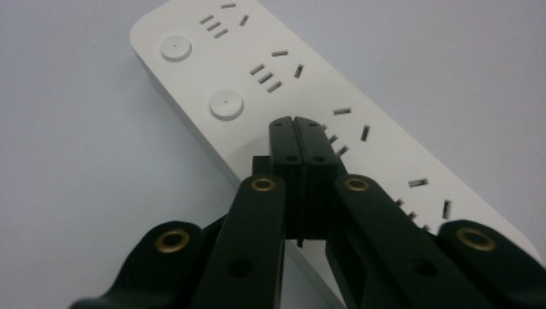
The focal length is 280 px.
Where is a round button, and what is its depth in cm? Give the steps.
Position in the image: (175, 45)
Opposite edges: (161, 48), (191, 48)
Apparent span = 191 - 161 = 30 px
True span ≈ 1.4 cm
Depth = focal length * true span / apparent span = 280 * 1.4 / 30 = 13.1 cm
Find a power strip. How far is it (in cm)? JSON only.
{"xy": [240, 75], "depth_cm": 12.8}
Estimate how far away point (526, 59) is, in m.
0.172
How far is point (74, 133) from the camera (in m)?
0.153
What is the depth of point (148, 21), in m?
0.142
